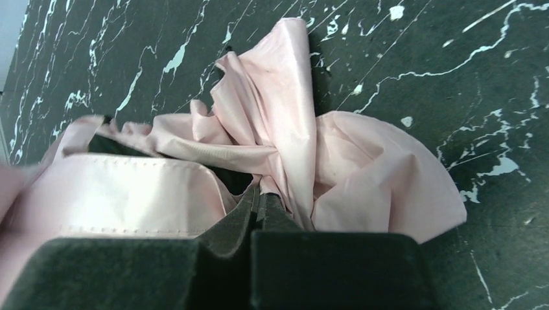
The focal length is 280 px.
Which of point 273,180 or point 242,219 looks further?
point 273,180

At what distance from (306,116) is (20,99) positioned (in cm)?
50.6

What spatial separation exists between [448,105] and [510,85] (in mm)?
20

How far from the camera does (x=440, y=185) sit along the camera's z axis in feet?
0.346

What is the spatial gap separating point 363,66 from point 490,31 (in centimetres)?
4.7

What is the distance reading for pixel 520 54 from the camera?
98 millimetres

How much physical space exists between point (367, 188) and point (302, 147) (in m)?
0.035

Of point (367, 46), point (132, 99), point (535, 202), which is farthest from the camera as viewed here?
point (132, 99)

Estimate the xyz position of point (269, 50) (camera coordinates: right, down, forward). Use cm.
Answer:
(-0.2, -5.4, 14.5)

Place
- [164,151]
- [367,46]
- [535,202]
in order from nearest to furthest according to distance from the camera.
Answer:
[535,202] → [367,46] → [164,151]

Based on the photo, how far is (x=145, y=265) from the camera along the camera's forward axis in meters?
0.031

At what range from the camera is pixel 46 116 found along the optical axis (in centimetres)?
36.2

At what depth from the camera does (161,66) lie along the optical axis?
22.1 cm

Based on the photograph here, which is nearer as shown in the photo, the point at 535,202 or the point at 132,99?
the point at 535,202

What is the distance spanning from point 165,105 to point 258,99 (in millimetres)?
101

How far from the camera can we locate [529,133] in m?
0.096

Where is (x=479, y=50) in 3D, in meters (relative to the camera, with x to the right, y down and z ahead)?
(0.077, -0.039, 0.105)

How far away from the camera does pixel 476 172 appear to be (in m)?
0.103

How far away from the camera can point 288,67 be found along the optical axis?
13.8 cm

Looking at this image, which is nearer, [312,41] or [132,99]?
[312,41]

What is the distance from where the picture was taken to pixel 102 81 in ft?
0.907

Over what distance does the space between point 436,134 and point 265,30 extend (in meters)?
0.109

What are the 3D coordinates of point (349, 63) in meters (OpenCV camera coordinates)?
(0.035, -0.044, 0.134)
